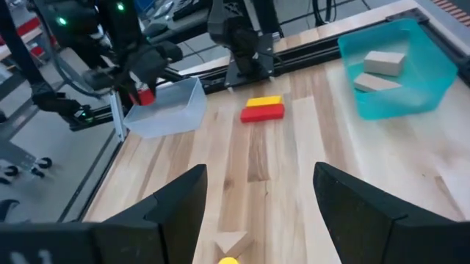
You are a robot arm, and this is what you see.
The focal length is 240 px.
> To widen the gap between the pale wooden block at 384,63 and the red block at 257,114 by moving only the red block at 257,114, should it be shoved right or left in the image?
left
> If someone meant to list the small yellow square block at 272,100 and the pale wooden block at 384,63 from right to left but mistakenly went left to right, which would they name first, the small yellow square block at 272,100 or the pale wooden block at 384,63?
the small yellow square block
